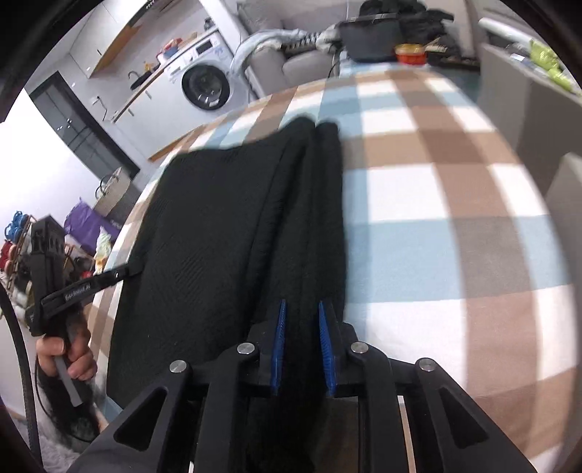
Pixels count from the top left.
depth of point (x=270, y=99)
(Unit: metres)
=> approximately 0.488 m
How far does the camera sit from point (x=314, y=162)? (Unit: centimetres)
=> approximately 22.8 cm
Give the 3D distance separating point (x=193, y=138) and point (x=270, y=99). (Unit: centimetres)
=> approximately 26.5 cm
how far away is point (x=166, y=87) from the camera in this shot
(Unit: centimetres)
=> approximately 166.2 cm
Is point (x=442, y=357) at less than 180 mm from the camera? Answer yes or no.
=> yes
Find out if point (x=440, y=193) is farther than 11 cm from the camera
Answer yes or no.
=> yes
